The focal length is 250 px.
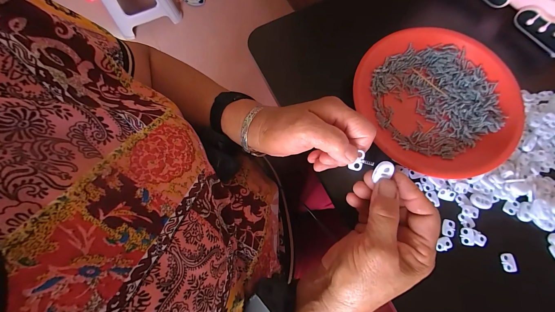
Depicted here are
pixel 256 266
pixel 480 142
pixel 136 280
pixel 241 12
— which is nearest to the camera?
pixel 136 280

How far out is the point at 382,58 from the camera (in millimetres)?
321

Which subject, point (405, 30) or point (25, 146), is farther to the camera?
point (405, 30)

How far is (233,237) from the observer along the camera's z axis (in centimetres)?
25.3

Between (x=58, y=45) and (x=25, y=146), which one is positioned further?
(x=58, y=45)

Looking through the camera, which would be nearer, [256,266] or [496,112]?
[256,266]

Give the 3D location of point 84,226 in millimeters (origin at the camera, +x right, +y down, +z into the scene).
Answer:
(-120, 44, 152)

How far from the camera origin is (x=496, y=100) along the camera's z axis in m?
0.303

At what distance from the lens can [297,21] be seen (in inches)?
17.59

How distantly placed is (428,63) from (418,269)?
268 millimetres

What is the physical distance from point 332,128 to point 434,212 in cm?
10.7

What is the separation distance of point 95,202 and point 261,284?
14.5 cm

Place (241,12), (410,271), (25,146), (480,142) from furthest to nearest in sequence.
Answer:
(241,12)
(480,142)
(410,271)
(25,146)

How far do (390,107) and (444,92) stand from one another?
7.1 centimetres

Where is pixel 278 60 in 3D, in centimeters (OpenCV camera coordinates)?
(0.3, -20.0, 51.5)

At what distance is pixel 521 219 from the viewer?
27.7cm

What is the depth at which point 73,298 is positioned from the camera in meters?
0.136

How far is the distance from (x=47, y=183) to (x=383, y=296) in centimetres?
23.8

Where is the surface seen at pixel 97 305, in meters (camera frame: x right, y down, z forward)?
(-0.105, 0.087, 0.144)

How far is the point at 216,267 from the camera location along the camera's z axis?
0.206 m

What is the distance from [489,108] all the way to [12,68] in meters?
0.449

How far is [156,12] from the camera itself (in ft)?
3.933

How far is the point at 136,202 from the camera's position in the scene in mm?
178
